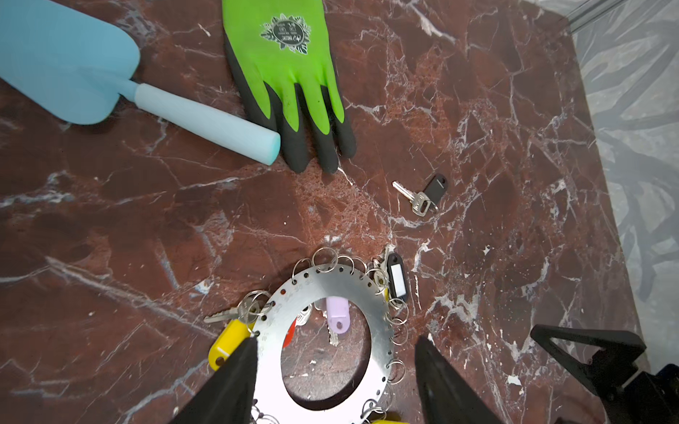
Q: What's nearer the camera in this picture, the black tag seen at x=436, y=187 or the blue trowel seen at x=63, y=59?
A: blue trowel
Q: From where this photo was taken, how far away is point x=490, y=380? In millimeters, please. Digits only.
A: 301
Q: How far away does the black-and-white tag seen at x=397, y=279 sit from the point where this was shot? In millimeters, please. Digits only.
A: 258
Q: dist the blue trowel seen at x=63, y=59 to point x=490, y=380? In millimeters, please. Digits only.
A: 483
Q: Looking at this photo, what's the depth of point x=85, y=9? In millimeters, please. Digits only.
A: 176
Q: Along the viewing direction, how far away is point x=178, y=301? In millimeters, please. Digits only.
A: 178
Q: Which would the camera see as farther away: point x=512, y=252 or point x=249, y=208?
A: point x=512, y=252
